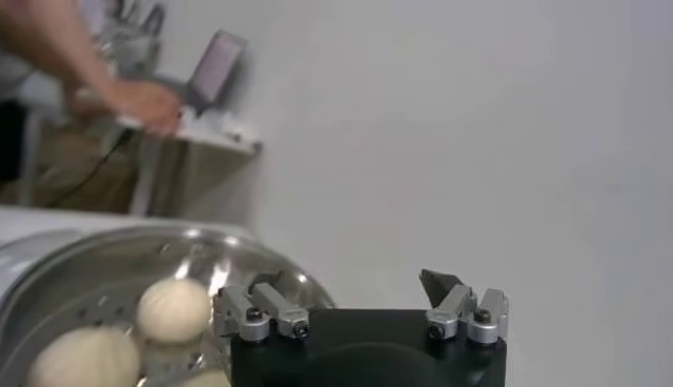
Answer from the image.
Compare the depth of pixel (453,169) and pixel (330,323). Which is farther?
pixel (453,169)
Compare the depth of pixel (205,351) and pixel (228,73). Which is farther?
pixel (228,73)
Compare the depth of pixel (286,273) and pixel (240,32). Which is farther?
pixel (240,32)
What's the length of the vector from pixel (228,73) to pixel (330,323)? (Unit: centimeters) Number only.
116.8
How far from pixel (240,32) is pixel (261,77)? (Unit: centimeters) Number only.
31.4
From where this photo was taken, how far away is pixel (261,77)? (Unit: centimeters) Number only.
110.3
